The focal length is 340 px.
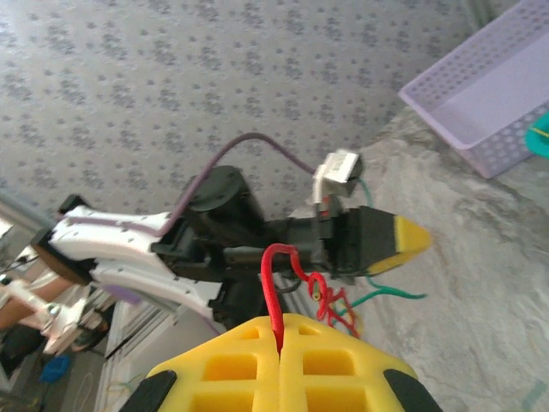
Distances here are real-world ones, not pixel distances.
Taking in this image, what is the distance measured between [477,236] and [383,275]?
14.2cm

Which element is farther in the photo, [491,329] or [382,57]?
[382,57]

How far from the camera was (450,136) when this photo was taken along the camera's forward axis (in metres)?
0.48

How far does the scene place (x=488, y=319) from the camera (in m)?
0.38

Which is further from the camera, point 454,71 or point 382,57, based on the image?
point 382,57

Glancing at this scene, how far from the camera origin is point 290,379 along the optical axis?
0.06 meters

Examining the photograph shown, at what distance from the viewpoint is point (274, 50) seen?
68.3cm

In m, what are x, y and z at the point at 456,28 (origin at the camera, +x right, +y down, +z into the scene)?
(0.421, -0.413, 0.770)

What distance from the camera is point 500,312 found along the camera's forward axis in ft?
1.24

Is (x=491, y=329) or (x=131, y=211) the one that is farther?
(x=131, y=211)

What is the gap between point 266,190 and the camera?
0.81m

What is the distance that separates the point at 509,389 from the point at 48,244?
572 mm

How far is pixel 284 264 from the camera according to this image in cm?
33.0

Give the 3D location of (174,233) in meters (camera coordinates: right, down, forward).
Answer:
(-0.115, 0.030, 0.382)

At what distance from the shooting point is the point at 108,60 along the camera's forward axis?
61.3cm

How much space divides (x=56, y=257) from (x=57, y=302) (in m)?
1.06

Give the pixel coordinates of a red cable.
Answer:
(272, 293)

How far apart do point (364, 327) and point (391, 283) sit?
0.247 feet
